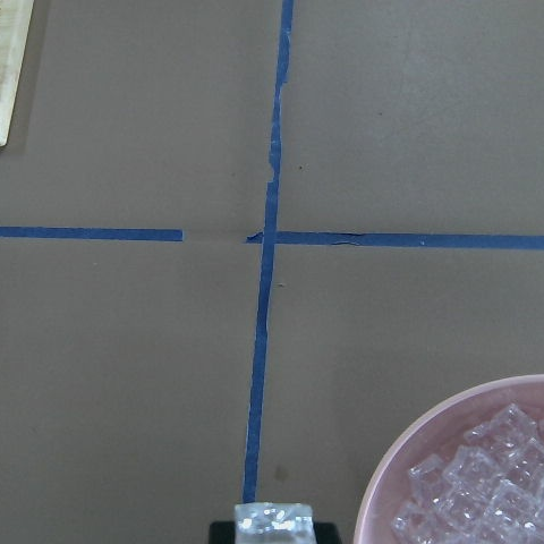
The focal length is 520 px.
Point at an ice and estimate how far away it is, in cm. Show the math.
Position in the image: (425, 476)
Endpoints: (411, 484), (443, 477)
Size in pixels = sqrt((443 - 411)^2 + (484 - 477)^2) = 33 px
Actual size ≈ 1.9 cm
Depth = focal length * actual size / size in pixels = 520 * 1.9 / 33 = 29.9 cm
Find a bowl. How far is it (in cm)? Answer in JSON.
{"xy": [543, 396], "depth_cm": 28.5}
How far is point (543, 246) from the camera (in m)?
0.366
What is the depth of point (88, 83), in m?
0.486
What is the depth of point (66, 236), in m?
0.459
